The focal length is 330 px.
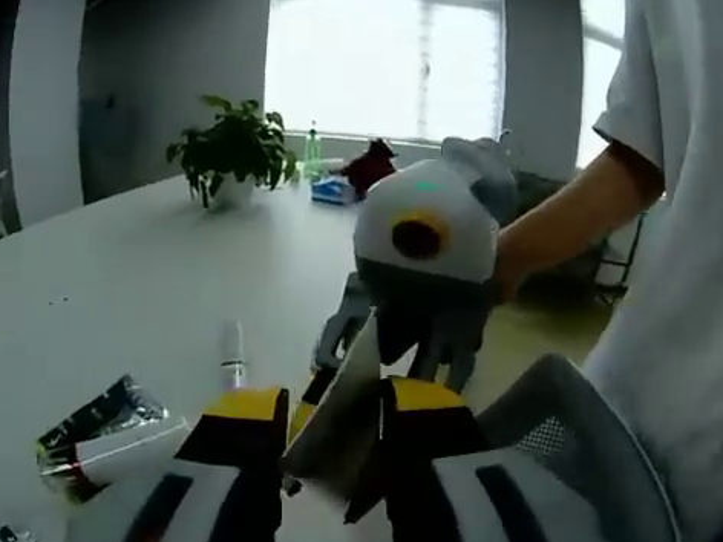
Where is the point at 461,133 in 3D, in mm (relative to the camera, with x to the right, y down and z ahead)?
(759, -974, 2140)

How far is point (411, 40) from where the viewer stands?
1.862 meters

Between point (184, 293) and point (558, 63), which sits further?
point (558, 63)

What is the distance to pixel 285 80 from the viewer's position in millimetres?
2109

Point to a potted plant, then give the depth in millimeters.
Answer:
[232,150], 808 millimeters

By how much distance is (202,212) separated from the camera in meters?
0.892

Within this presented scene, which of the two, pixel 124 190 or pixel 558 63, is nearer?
pixel 558 63

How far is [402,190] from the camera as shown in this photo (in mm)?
147

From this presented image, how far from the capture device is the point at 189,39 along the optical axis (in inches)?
75.60

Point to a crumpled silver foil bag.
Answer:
(104, 429)

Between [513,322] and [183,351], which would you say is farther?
[513,322]

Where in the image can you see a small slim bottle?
(233, 359)

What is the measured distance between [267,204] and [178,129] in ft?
6.737

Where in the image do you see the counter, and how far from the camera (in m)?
[58,310], 0.369 m

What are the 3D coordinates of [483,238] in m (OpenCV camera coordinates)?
(0.059, -0.014, 0.147)

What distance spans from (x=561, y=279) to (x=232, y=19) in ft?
11.147

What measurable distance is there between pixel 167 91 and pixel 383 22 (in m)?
1.932

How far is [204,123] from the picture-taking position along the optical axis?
7.376ft

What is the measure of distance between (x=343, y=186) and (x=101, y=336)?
2.838 ft

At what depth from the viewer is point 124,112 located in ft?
7.338

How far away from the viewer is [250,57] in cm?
199.0
